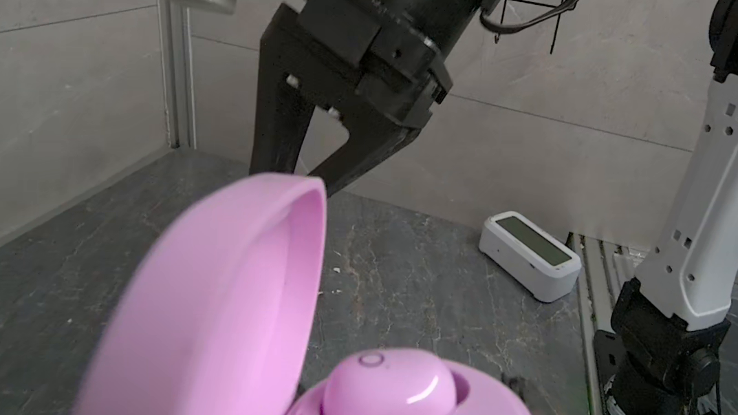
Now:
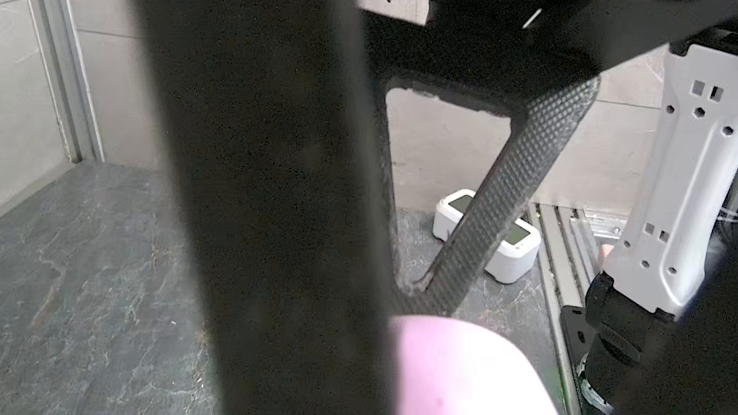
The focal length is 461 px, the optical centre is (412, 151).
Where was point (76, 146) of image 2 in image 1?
[176, 134]
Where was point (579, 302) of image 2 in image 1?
[611, 327]
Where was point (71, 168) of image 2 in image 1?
[171, 152]
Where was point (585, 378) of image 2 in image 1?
[611, 395]
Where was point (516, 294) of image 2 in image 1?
[552, 313]
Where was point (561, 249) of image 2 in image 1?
[601, 280]
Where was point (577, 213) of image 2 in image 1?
[621, 250]
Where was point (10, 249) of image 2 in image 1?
[121, 210]
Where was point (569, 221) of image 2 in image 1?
[612, 256]
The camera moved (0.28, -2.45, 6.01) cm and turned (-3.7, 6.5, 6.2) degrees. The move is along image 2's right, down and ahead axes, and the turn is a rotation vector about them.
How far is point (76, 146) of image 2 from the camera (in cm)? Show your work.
Same point in image 1: (176, 134)
Lens distortion: small
With the camera's turn undone = (176, 134) rotated by (3.7, -6.5, -6.2) degrees = (103, 132)
Shift in x = 103 - 76 = 27 px
Pixels from centre = 103 - 412 = -309 px
Depth = (focal length * move right - pixels from centre * move ahead) / shift = (461 * 0.28 - (-309) * 6.01) / 27 = (129.08 - (-1857.09)) / 27 = 1986.17 / 27 = 73.6 cm
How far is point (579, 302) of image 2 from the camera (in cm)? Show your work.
Same point in image 1: (611, 327)
Lens distortion: small, but non-square pixels can throw off triangulation
Estimated depth ≈ 57.1 cm
